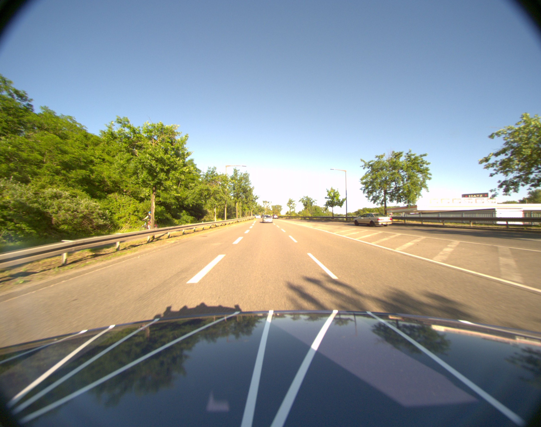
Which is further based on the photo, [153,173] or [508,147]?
[508,147]

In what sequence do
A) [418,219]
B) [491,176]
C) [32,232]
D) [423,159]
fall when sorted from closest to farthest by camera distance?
[32,232]
[491,176]
[418,219]
[423,159]

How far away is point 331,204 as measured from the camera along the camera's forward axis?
124ft

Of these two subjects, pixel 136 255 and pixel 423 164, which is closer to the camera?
pixel 136 255

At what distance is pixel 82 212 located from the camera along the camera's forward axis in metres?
10.9

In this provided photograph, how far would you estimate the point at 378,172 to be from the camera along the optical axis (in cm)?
2489

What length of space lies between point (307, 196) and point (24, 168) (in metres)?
44.3

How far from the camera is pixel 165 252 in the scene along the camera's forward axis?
887 centimetres

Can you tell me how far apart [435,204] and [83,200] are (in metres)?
41.2

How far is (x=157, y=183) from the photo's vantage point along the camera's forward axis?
10.2 metres

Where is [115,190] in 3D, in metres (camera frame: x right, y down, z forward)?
(-15.36, -2.50, 18.73)

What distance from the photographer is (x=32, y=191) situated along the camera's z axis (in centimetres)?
1026

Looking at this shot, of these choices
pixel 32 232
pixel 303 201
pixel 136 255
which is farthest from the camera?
pixel 303 201

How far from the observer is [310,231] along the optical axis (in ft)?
55.2

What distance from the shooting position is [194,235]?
46.1 ft

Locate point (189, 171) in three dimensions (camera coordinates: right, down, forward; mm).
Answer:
(-5176, -2766, 11981)

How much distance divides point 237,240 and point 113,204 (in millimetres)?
13291

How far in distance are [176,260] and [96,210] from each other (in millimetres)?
8984

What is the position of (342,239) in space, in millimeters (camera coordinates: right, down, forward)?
(4322, 1434, 11632)

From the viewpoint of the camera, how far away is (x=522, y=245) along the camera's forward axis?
26.1 feet

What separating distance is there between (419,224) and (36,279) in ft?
79.9

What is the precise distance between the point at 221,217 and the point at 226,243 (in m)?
34.2

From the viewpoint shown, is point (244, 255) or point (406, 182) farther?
point (406, 182)
